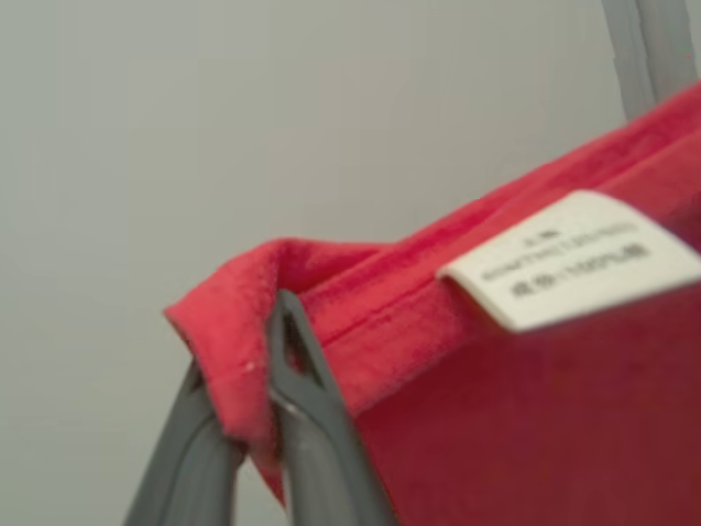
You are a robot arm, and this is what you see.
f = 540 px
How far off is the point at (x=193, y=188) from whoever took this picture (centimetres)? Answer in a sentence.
The point at (x=193, y=188) has a depth from the camera of 42 centimetres.
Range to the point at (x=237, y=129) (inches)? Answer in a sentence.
Looking through the camera, the point at (x=237, y=129) is about 16 inches away.
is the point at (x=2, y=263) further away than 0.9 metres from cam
No.
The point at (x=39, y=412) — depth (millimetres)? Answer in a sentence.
The distance between the lens and the point at (x=39, y=412) is 421 millimetres.
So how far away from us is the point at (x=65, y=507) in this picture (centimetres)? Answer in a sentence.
From the viewpoint of this photo, the point at (x=65, y=507) is 44 centimetres away.
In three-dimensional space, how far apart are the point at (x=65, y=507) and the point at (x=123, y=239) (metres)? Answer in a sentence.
The distance from the point at (x=65, y=507) to the point at (x=123, y=239) is 0.25 metres.
